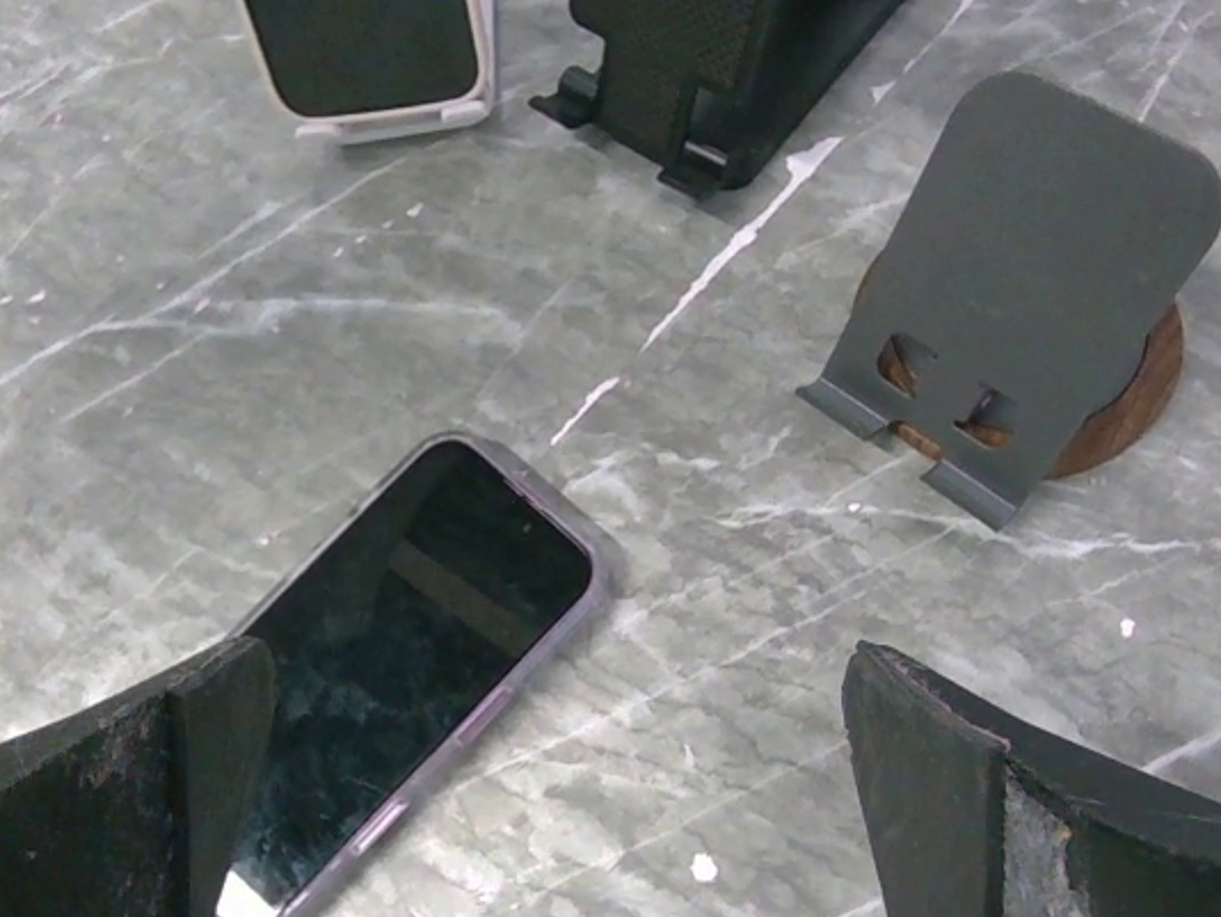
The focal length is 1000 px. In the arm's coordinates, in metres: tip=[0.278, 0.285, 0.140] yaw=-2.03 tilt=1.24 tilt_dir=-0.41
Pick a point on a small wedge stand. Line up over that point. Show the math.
Small wedge stand: at (1009, 337)
Spot straight below the gripper: (645, 784)
Gap right in the image ≈ 0.100 m
Gap up in the image ≈ 0.105 m
Image right, in the arm's axes = (cos(yaw), sin(yaw)) = (cos(-2.03), sin(-2.03)) = (-0.443, -0.896)
Image up, in the arm's axes = (-sin(yaw), cos(yaw)) = (0.896, -0.443)
Move = gap right · image right + gap up · image up = 0.100 · (-0.443, -0.896) + 0.105 · (0.896, -0.443) = (0.050, -0.136) m
Goal = tip + move = (0.278, 0.285) + (0.050, -0.136) = (0.328, 0.149) m
Distance to move = √(0.050² + (-0.136)²) = 0.145 m
Lined up before moving (within 0.02 m)? 0.145 ≥ 0.02, so no
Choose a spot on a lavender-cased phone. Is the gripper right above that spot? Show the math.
Lavender-cased phone: at (545, 501)
Spot straight below the gripper: (645, 784)
Gap right in the image ≈ -0.027 m
Gap up in the image ≈ 0.080 m
Image right, in the arm's axes = (cos(yaw), sin(yaw)) = (cos(-2.03), sin(-2.03)) = (-0.443, -0.896)
Image up, in the arm's axes = (-sin(yaw), cos(yaw)) = (0.896, -0.443)
Move = gap right · image right + gap up · image up = -0.027 · (-0.443, -0.896) + 0.080 · (0.896, -0.443) = (0.084, -0.011) m
Goal = tip + move = (0.278, 0.285) + (0.084, -0.011) = (0.362, 0.274) m
Distance to move = √(0.084² + (-0.011)²) = 0.085 m
Lined up (within 0.02 m)? 0.085 ≥ 0.02, so no
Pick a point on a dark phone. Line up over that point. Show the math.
Dark phone: at (364, 56)
Spot straight below the gripper: (645, 784)
Gap right in the image ≈ -0.085 m
Gap up in the image ≈ 0.229 m
Image right, in the arm's axes = (cos(yaw), sin(yaw)) = (cos(-2.03), sin(-2.03)) = (-0.443, -0.896)
Image up, in the arm's axes = (-sin(yaw), cos(yaw)) = (0.896, -0.443)
Move = gap right · image right + gap up · image up = -0.085 · (-0.443, -0.896) + 0.229 · (0.896, -0.443) = (0.243, -0.025) m
Goal = tip + move = (0.278, 0.285) + (0.243, -0.025) = (0.521, 0.260) m
Distance to move = √(0.243² + (-0.025)²) = 0.244 m
Lined up before moving (within 0.02 m)? 0.244 ≥ 0.02, so no
